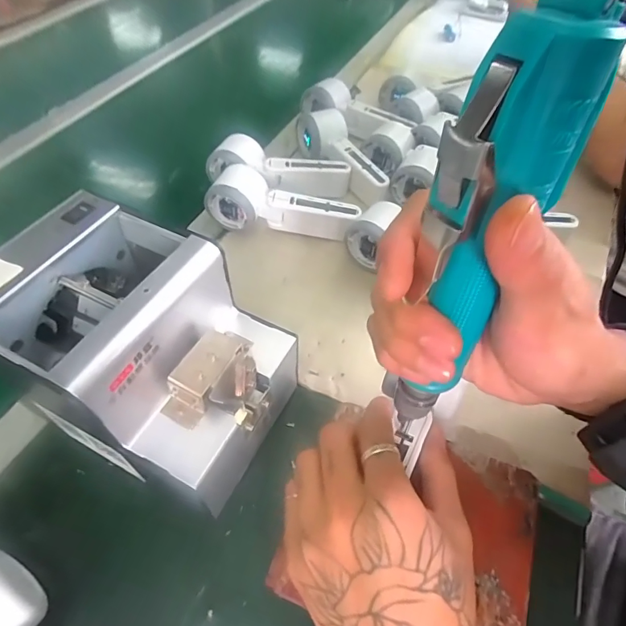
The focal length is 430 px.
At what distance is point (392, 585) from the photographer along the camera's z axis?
19.7 cm

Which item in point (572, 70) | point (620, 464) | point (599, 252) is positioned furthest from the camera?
point (599, 252)

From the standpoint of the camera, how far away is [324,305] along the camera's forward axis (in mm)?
432

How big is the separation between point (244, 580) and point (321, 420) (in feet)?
0.408

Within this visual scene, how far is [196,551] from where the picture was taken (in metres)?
0.300

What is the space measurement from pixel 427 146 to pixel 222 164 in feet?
0.798

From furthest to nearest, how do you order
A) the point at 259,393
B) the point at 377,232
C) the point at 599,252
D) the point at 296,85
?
1. the point at 296,85
2. the point at 599,252
3. the point at 377,232
4. the point at 259,393

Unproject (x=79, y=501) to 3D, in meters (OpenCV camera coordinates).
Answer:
(-0.170, 0.137, 0.313)

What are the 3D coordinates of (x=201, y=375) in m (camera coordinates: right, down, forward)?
(-0.069, 0.039, 0.268)

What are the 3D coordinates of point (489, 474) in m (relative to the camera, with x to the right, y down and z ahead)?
(0.119, 0.109, 0.290)

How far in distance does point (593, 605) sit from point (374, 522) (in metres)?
0.310

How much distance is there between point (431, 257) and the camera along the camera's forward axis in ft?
0.570

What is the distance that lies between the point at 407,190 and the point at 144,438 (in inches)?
15.12

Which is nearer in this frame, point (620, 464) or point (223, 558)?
point (620, 464)

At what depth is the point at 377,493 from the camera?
0.209 m

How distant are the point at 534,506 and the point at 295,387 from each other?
0.610 feet

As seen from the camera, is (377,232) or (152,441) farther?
(377,232)

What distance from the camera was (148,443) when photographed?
0.265 m

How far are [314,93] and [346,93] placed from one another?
1.79 inches

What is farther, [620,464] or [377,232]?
[377,232]

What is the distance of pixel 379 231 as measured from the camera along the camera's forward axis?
416 mm

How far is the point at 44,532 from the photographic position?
30.2cm

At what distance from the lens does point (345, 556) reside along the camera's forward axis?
20.6cm
